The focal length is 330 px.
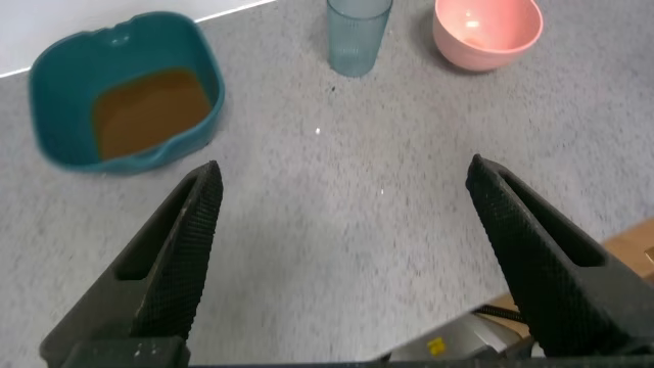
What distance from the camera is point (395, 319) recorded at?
14.10 inches

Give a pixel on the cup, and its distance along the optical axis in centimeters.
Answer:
(358, 36), 41.6 centimeters

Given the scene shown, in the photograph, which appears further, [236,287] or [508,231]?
[236,287]

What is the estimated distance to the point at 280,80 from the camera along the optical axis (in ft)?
1.614

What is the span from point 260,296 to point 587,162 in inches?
18.11

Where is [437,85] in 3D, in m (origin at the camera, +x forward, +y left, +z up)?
(0.491, -0.175, 0.145)

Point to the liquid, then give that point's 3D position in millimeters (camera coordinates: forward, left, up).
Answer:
[153, 107], at (464, 236, 106)

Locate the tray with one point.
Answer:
[61,61]

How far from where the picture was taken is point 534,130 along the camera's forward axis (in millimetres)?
461

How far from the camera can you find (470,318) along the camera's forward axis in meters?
0.363

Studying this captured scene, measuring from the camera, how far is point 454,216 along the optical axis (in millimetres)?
408

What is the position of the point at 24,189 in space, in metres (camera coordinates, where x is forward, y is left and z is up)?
(0.417, 0.379, -0.009)

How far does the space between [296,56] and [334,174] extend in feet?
0.686

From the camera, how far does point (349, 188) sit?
0.422 m

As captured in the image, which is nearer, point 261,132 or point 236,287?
point 236,287

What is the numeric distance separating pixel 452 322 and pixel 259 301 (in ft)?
0.700

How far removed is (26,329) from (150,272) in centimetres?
41.4

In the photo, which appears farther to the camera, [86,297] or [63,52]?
[63,52]

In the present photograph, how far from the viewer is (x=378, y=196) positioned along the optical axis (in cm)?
41.7

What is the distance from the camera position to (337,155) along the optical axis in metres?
0.441
